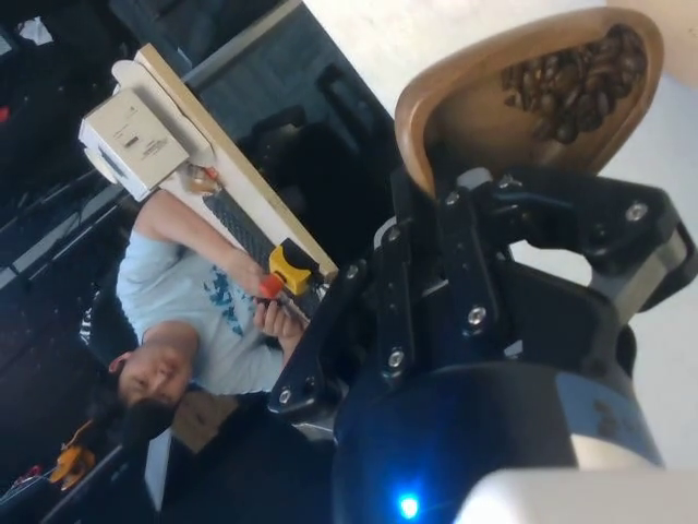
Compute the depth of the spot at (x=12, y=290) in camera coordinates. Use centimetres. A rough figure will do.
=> approx. 354 cm
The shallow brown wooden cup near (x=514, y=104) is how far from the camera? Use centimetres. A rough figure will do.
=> approx. 21 cm
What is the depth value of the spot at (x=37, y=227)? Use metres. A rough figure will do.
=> approx. 3.47 m
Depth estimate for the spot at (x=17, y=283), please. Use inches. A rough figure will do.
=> approx. 139 in
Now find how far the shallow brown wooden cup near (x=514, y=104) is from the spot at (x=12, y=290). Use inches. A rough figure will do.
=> approx. 150 in
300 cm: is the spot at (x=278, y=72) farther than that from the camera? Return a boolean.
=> false
